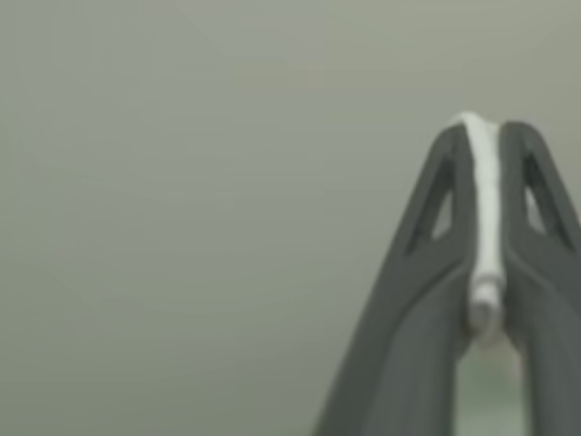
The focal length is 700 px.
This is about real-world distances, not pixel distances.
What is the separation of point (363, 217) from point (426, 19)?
0.126 meters

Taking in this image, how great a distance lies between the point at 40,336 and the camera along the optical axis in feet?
1.542

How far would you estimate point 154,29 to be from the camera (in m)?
0.360

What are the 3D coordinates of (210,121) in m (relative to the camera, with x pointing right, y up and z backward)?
(-0.040, 0.051, -0.387)

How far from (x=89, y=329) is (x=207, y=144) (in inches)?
5.58

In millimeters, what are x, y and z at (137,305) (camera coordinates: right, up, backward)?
(-83, -48, -456)

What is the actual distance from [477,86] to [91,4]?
195 mm

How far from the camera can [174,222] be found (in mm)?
424

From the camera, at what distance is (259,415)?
508 mm

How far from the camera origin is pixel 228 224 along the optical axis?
1.389 ft

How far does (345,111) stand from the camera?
382 mm

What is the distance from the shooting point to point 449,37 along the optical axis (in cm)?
35.6

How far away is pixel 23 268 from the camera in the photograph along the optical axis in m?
0.442

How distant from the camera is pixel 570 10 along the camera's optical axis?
1.128ft

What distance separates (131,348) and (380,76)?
0.227m

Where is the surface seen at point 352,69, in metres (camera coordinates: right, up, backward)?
(0.031, 0.077, -0.368)

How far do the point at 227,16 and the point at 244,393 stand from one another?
0.832ft
